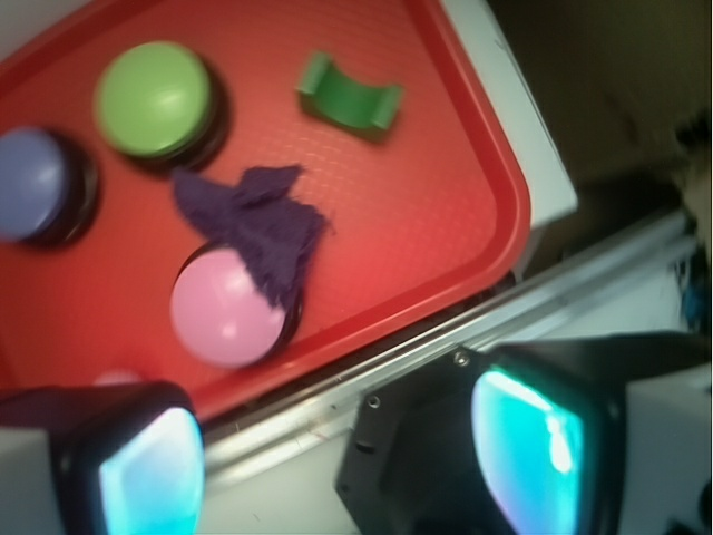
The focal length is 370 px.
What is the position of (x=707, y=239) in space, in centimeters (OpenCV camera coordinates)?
(26.4, -2.4, 23.4)

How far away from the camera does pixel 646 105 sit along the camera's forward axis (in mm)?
237

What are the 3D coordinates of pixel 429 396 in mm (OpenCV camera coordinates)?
(54, 74, 218)

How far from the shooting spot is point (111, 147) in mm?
247

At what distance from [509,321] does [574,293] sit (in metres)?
0.048

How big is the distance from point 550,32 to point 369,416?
0.294m

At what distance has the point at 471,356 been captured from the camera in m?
0.221

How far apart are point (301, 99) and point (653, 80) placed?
24.1 cm

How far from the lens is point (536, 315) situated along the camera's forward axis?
0.233 m

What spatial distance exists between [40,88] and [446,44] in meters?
0.293

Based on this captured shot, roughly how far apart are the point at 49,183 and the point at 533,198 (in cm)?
31.9

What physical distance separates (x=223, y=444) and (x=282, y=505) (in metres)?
0.062

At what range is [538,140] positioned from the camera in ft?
0.821

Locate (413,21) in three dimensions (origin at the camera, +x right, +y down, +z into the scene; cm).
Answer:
(5.2, -17.3, 24.3)

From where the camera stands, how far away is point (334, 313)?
25.2cm

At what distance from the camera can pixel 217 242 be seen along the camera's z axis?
0.753ft

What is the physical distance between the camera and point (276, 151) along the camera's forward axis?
0.247 m

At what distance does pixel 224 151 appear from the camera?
9.72 inches
